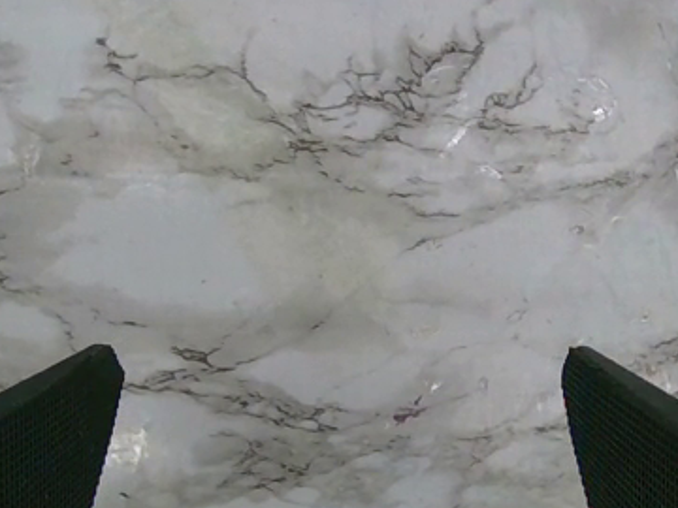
How far is the surface at (8, 121) away from the surface at (673, 258)? Roughly is fine. Use a full sentence.
The 3D distance between the surface at (8, 121) and the surface at (673, 258) comes to 0.27 m.

In this picture, how far from the camera is the surface at (673, 258)? Roughly is fine. Use a full sentence.
Relative to the camera, the surface at (673, 258) sits at a depth of 0.31 m.

The surface at (592, 396) is how far from the camera? Roughly is fine. Use a full sentence.
Relative to the camera, the surface at (592, 396) sits at a depth of 0.13 m.

Depth reading at the surface at (654, 311)? Roughly is fine. Use a full sentence.
The camera sees the surface at (654, 311) at a depth of 0.31 m.

How far does the camera sit from the surface at (8, 121)? Roughly is fine. Use a full sentence.
Relative to the camera, the surface at (8, 121) sits at a depth of 0.28 m.

